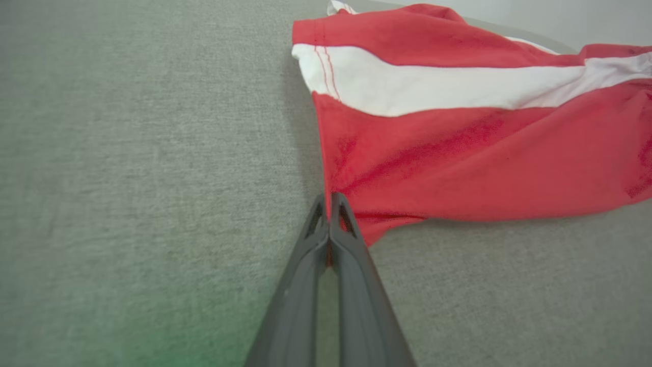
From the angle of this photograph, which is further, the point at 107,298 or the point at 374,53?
the point at 374,53

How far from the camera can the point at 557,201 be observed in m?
0.15

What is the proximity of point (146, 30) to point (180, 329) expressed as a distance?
0.588 feet

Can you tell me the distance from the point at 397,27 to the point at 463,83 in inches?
2.25

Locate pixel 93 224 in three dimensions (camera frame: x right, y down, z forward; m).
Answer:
(-0.083, 0.010, 0.085)

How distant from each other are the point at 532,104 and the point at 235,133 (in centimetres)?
20.5

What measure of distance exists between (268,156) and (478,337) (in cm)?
11.7

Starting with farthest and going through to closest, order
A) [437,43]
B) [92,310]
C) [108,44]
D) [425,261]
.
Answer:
[437,43], [108,44], [425,261], [92,310]

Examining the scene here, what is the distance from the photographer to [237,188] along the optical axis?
104 millimetres

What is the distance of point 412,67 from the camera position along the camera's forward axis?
0.531ft

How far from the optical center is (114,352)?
0.232 feet

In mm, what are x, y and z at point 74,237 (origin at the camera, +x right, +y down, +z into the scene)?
(-87, 15, 82)

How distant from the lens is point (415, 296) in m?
0.10

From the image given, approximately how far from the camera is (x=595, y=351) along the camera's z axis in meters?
0.10

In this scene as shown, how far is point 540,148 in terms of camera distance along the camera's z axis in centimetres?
15.9

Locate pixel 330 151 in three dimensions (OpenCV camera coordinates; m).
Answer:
(0.002, -0.021, 0.120)

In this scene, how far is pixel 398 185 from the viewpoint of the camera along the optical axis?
0.404ft

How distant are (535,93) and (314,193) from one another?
185mm

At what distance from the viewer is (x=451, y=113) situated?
149mm

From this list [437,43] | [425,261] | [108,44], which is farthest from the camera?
[437,43]

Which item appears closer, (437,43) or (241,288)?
(241,288)

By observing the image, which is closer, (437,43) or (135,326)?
(135,326)

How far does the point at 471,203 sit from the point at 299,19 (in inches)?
7.59
